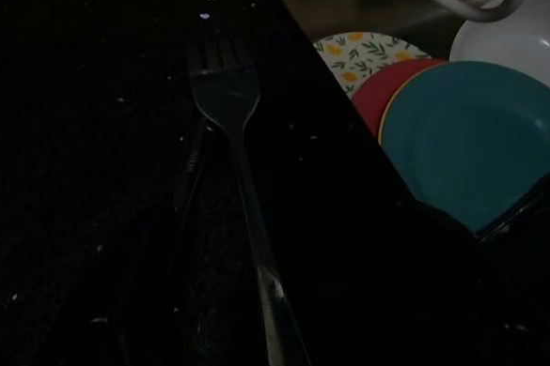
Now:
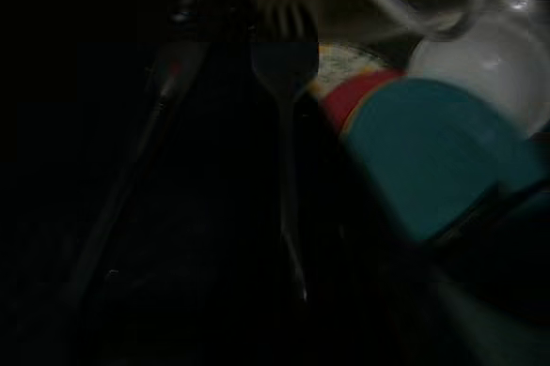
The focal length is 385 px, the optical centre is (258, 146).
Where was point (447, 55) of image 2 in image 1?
[494, 36]
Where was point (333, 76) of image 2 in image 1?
[370, 64]
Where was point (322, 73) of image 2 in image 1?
[357, 62]
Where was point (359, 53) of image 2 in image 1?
[395, 40]
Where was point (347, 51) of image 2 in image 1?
[383, 37]
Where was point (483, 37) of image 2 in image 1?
[535, 13]
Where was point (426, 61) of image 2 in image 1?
[470, 43]
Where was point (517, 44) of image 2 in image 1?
out of view
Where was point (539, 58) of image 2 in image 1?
out of view
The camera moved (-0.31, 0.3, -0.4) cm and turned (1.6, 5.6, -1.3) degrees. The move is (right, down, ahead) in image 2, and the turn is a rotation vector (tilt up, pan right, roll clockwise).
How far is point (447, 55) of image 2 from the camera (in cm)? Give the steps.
Same point in image 1: (494, 36)
Lens distortion: small
With the camera's turn undone = (494, 36) rotated by (-1.6, -5.6, 1.3) degrees = (446, 58)
Disparity in y = 58 - 55 = 3 px, too small to triangulate
Depth ~ 45.5 cm
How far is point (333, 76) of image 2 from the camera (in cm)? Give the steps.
Same point in image 1: (370, 64)
Lens distortion: small
With the camera's turn undone = (370, 64) rotated by (-1.6, -5.6, 1.3) degrees = (331, 79)
Disparity in y = 79 - 76 = 3 px, too small to triangulate
Depth ~ 43.2 cm
